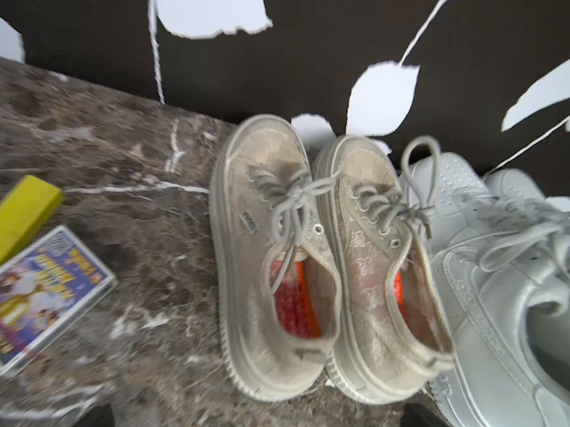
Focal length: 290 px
Prompt: From the camera's view, which side of the beige shoe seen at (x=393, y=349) should you push, right or left, to slide it away from the yellow block seen at (x=6, y=231)?
Response: Left.

Prompt: If the beige shoe were removed, would the number of items to the right of the gripper, from the camera's view, go down?
Response: Yes.

Prompt: If the robot must leave behind whichever item appears nearer the top of the photo, which of the beige shoe or the yellow block seen at (x=6, y=231) does it take?
Response: The beige shoe.

Prompt: Which is safer from a crop that removes the top part of the photo, the yellow block seen at (x=6, y=231) or the beige shoe?
Response: The beige shoe.

